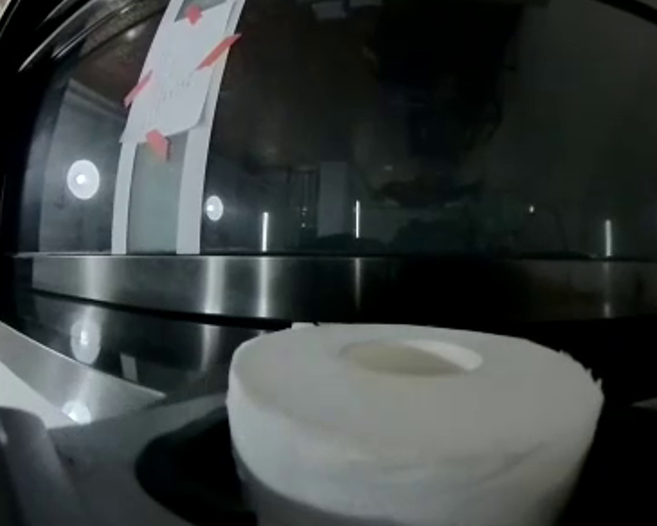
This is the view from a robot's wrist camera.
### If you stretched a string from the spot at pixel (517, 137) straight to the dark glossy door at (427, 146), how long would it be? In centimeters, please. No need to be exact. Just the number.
13

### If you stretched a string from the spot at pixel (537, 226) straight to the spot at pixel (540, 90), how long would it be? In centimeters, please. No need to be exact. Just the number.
21

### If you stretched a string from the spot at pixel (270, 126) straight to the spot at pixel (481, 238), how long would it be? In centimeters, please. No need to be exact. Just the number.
35

